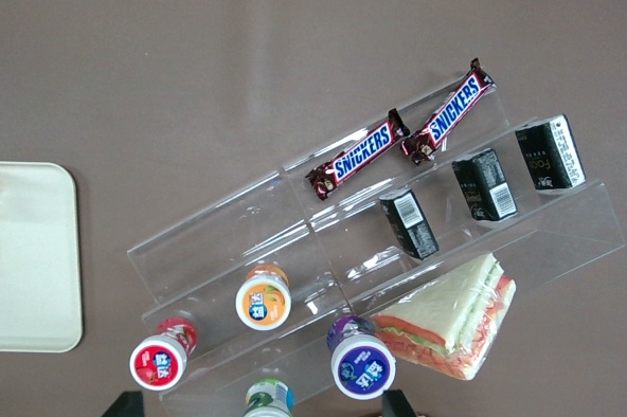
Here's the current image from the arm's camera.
> How far does the hand have to reach forward to get level with the sandwich at (442, 327) (millimetres)? Answer in JSON.
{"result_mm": 179}
> My fingers vs the sandwich at (442, 327): how far apart, left to right (millimetres)? Answer in JSON. Use signs: + is right.
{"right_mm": 132}
